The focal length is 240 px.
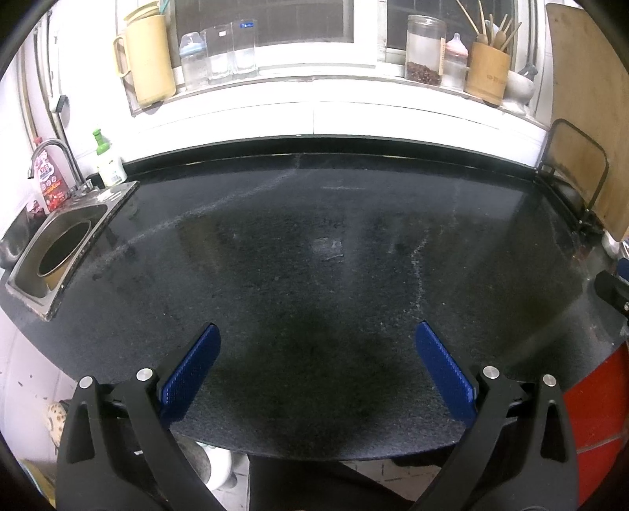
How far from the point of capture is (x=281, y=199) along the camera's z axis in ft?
1.21

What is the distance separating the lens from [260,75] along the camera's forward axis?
0.42 meters

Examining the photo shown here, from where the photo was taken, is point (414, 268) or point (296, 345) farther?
point (414, 268)

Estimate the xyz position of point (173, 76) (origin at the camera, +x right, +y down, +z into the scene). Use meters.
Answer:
(-0.341, -0.430, 0.386)

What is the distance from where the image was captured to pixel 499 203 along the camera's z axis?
37.0 cm

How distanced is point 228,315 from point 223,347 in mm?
36

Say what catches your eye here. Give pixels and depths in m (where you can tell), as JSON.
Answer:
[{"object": "yellow jug", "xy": [149, 59]}, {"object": "steel sink", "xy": [63, 244]}, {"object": "black stone counter", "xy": [315, 244], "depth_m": 0.301}]

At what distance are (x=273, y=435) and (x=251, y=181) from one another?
38.9 centimetres

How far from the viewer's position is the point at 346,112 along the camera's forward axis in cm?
43.0

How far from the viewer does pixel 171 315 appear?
232 millimetres

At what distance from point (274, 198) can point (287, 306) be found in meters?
0.20

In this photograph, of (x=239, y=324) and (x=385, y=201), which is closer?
(x=239, y=324)

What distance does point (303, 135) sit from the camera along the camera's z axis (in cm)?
46.7

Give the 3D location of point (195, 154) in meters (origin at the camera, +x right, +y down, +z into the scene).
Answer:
(-0.281, -0.237, 0.483)

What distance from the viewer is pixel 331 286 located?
0.26m

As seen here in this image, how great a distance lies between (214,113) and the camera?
42.6cm

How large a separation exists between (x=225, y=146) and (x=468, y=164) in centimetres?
56.7

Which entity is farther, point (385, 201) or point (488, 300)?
point (385, 201)
